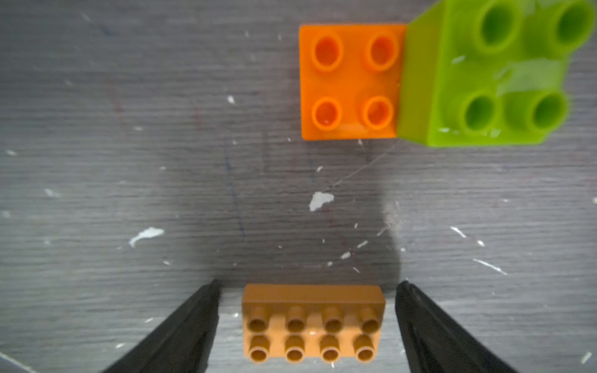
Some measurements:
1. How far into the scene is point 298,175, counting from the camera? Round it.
about 8 cm
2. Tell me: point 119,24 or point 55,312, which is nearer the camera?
point 119,24
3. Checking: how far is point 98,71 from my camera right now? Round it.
about 7 cm
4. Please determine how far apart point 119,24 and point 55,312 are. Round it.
about 12 cm
